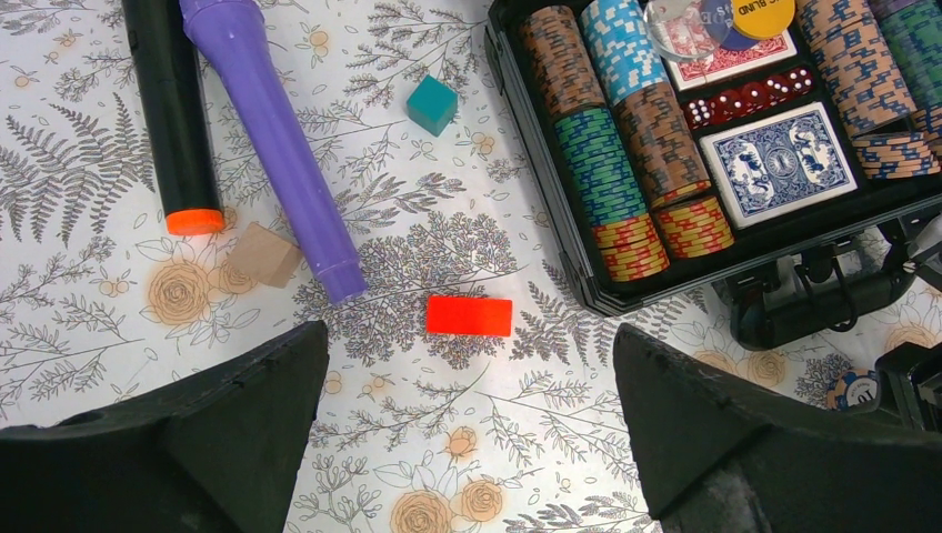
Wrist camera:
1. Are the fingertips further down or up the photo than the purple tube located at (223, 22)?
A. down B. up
A
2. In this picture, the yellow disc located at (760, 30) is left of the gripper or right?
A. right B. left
A
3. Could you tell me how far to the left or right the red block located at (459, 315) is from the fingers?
left: 0.007 metres
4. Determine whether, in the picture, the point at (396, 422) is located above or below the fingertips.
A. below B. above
A
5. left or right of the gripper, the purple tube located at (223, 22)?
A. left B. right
A
